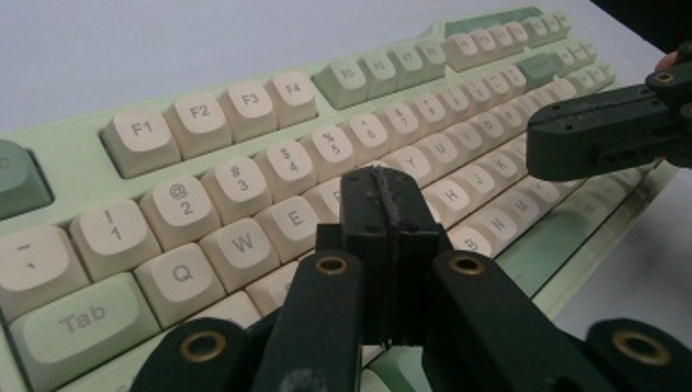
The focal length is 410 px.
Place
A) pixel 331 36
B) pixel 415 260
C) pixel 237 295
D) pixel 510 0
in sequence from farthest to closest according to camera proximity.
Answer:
1. pixel 510 0
2. pixel 331 36
3. pixel 237 295
4. pixel 415 260

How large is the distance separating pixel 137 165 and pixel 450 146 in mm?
121

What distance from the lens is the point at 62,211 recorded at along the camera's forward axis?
107mm

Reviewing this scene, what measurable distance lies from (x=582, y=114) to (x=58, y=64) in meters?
0.211

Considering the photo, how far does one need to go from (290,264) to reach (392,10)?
243mm

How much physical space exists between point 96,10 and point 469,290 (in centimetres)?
22.7

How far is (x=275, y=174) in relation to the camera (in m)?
0.131

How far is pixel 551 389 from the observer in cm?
4.7

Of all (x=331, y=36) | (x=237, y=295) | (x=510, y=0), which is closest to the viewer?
(x=237, y=295)

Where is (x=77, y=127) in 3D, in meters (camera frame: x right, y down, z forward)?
(-0.083, -0.021, 0.121)

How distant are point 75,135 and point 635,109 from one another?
0.580 feet

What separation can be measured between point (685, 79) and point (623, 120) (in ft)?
0.097

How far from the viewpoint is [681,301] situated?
21.4 centimetres

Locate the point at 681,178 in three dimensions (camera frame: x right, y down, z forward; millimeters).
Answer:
(235, -12, 289)

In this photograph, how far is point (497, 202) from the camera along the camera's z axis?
6.67 inches

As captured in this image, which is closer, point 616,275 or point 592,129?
point 592,129

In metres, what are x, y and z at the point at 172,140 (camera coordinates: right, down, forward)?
(-0.054, -0.017, 0.124)

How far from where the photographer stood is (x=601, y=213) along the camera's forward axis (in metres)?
0.186

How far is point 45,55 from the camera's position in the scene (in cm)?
17.3

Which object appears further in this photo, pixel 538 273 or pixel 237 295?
pixel 538 273

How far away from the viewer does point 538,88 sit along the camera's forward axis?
0.237 meters

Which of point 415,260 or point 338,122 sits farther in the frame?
point 338,122

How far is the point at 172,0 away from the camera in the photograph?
0.224 m
